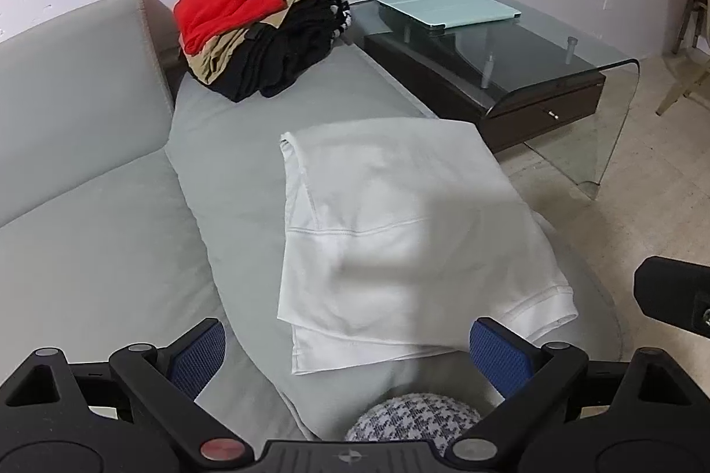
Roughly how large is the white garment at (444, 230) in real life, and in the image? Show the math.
Real size ≈ 22.9 cm
Edge pixels: (284, 253), (533, 218)
Size in the image = sqrt((533 - 284)^2 + (253 - 218)^2) = 251 px
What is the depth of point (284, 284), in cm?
35.7
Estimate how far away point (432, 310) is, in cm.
31.9
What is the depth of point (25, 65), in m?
0.444
